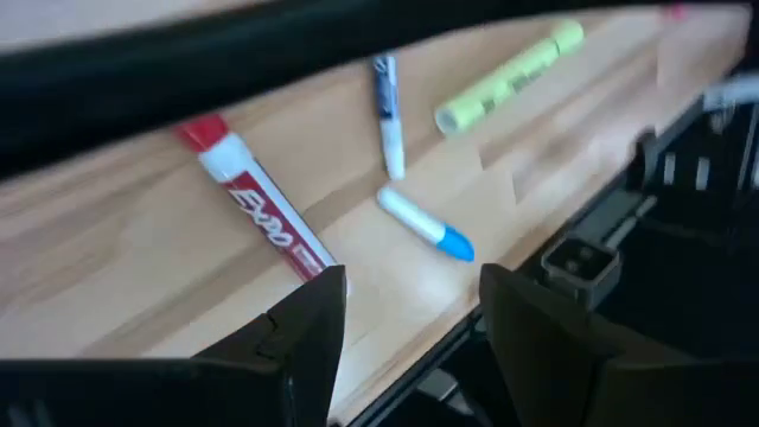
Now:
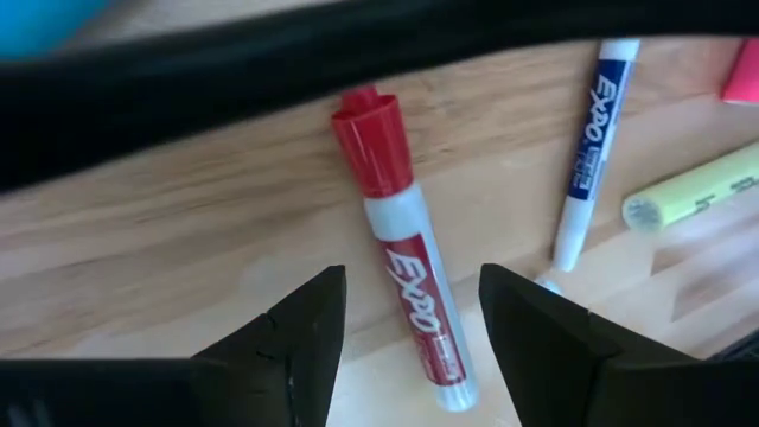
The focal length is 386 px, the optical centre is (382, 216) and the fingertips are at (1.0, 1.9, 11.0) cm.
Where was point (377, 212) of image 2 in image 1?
[208, 162]
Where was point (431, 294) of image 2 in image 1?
[275, 215]
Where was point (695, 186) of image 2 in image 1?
[483, 91]
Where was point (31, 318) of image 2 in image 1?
out of view
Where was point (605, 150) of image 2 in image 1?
[392, 77]
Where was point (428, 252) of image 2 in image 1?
[259, 183]
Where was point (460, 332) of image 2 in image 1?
[317, 242]
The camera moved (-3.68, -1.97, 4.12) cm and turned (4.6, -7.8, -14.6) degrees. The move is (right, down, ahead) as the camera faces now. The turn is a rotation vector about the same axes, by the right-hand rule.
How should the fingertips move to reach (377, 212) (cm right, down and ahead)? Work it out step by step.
In image 1: (208, 162)
Lens distortion: small
Without the rotation = (208, 162) rotated by (-4.6, 7.8, 14.6) degrees = (283, 162)
Shift in x = 283 − 377 = -94 px
Pixels from centre = 283 − 382 = -99 px
Depth = (focal length × move right − pixels from centre × move ahead) ÷ shift = (386 × (-3.68) − (-99) × 4.12) ÷ (-94) = (-1420.48 − (-407.88)) ÷ (-94) = -1012.6 ÷ (-94) = 10.8 cm
Right of the camera = (x − centre x) × depth ÷ focal length = (377 − 382) × 10.8 ÷ 386 = -0.1 cm
Down from the camera = (y − centre y) × depth ÷ focal length = (212 − 216) × 10.8 ÷ 386 = -0.1 cm
Offset = (right, down, depth) − fingertips = (-0.1, -0.1, 10.8) − (1.0, 1.9, 11.0) = (-1.1, -2.0, -0.2) cm
Would closing now pinch that exact spot? no
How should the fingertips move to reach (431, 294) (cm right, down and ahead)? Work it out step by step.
In image 1: (275, 215)
Lens distortion: small
Without the rotation = (275, 215) rotated by (-4.6, 7.8, 14.6) degrees = (329, 226)
Shift in x = 329 − 431 = -102 px
Pixels from centre = 329 − 382 = -53 px
Depth = (focal length × move right − pixels from centre × move ahead) ÷ shift = (386 × (-3.68) − (-53) × 4.12) ÷ (-102) = (-1420.48 − (-218.36)) ÷ (-102) = -1202.12 ÷ (-102) = 11.8 cm
Right of the camera = (x − centre x) × depth ÷ focal length = (431 − 382) × 11.8 ÷ 386 = 1.5 cm
Down from the camera = (y − centre y) × depth ÷ focal length = (294 − 216) × 11.8 ÷ 386 = 2.4 cm
Offset = (right, down, depth) − fingertips = (1.5, 2.4, 11.8) − (1.0, 1.9, 11.0) = (0.5, 0.5, 0.8) cm
Would closing now pinch that exact spot? maybe
